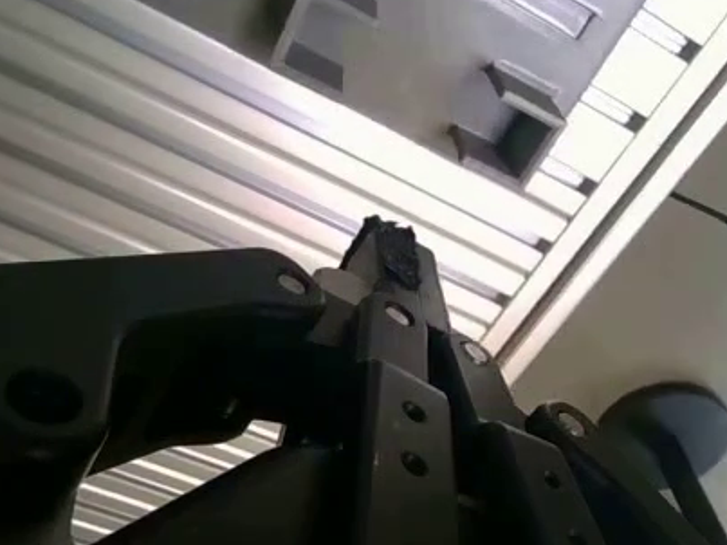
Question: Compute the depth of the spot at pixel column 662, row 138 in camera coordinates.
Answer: Around 36.0 cm.

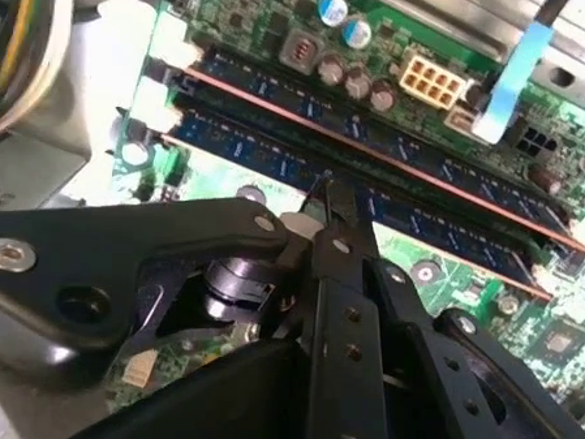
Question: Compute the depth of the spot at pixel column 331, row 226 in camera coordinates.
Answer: Around 12.9 cm.

